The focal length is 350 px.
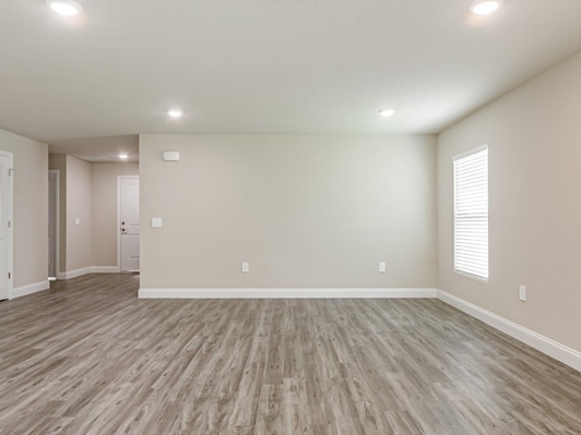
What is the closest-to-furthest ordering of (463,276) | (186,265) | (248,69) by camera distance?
(248,69)
(463,276)
(186,265)

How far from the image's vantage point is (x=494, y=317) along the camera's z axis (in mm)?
3838

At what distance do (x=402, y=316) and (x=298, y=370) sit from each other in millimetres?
2026

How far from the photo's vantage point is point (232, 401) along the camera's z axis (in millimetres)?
2248

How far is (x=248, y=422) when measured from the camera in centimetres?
201

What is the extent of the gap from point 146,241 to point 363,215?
333 cm

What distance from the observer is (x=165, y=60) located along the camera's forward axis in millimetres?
2913

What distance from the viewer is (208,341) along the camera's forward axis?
11.1ft

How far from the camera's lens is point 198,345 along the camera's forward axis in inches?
129

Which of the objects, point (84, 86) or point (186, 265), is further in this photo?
point (186, 265)

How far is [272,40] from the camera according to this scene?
8.54ft

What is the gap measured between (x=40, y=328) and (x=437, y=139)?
572cm

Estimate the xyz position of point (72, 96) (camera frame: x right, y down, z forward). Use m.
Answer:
(-2.30, -1.28, 3.74)

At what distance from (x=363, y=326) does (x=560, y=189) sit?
2.26 m

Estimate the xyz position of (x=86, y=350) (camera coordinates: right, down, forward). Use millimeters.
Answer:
(-1813, 1186, 3150)

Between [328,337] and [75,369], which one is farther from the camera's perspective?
[328,337]

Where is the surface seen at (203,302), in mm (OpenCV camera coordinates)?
(-1245, 1222, 5066)

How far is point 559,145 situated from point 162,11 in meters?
3.27

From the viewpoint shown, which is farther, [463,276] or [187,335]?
[463,276]

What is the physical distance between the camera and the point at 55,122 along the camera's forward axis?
4.76 meters

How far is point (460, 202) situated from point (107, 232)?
7.23 meters

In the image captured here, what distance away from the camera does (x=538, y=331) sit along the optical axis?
3177mm

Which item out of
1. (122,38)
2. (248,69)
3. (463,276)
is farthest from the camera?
(463,276)
